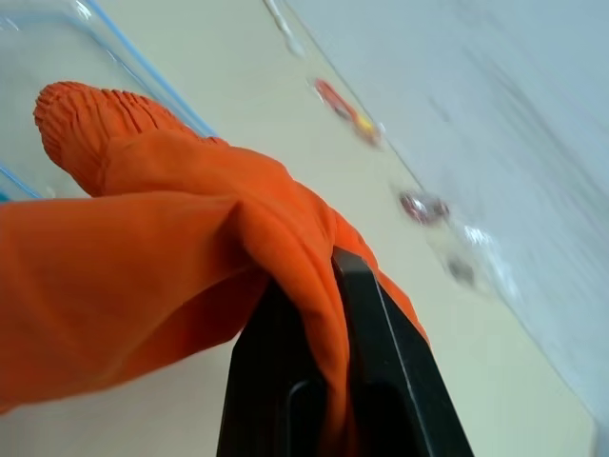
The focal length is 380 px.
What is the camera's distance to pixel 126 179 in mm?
90

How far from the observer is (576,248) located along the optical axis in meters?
0.491

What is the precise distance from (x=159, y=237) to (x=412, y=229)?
44.6 centimetres

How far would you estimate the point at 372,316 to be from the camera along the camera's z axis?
64 mm

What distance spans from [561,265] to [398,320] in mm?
557

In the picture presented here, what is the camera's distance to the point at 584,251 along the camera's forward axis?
19.15 inches

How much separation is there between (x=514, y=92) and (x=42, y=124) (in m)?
0.545

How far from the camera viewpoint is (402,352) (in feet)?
0.200

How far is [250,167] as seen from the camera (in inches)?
3.76

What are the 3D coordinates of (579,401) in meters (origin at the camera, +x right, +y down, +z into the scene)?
(0.381, 0.237, 0.502)

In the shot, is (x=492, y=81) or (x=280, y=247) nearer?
(x=280, y=247)

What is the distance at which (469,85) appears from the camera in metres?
0.520

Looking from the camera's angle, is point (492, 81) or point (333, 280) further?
point (492, 81)

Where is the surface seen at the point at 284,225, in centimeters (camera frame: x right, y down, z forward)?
(-0.2, 0.0, 6.4)

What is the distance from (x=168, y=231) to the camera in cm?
6.7

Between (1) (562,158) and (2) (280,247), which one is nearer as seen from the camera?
(2) (280,247)

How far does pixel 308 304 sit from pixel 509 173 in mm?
547

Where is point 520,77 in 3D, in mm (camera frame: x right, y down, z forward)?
(291, -196, 484)

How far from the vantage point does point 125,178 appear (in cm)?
9.0

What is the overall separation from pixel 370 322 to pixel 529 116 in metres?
0.541

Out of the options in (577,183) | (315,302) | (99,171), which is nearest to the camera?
(315,302)

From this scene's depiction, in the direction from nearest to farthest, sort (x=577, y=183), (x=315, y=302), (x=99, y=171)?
(x=315, y=302) → (x=99, y=171) → (x=577, y=183)

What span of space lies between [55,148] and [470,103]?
538 millimetres
